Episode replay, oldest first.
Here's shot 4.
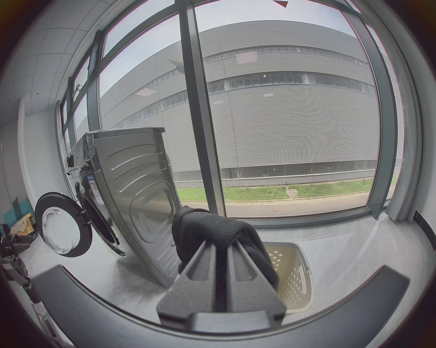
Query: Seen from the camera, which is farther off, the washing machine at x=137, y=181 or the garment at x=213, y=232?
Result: the washing machine
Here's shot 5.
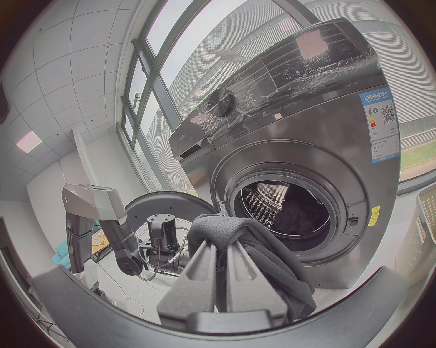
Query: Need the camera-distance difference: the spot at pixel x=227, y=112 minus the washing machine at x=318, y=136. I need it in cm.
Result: roughly 7.2 centimetres
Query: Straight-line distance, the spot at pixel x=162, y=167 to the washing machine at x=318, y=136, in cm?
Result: roughly 250.3 centimetres
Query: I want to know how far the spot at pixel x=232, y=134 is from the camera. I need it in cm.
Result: roughly 24.8 centimetres
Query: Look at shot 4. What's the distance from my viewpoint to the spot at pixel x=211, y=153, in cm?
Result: roughly 74.0 centimetres
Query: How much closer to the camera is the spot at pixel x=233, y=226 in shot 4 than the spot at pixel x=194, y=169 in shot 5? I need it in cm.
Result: 32.7 centimetres
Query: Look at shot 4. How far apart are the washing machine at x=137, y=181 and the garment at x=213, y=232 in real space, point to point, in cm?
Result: roughly 46.7 centimetres
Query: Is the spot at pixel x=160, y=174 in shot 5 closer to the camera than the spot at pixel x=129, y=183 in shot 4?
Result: no
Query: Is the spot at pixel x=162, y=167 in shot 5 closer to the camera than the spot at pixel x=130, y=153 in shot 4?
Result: no
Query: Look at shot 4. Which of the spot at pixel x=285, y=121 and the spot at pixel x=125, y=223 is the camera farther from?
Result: the spot at pixel x=285, y=121
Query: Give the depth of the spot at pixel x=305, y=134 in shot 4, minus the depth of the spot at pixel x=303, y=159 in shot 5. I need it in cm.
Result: 42.0 centimetres
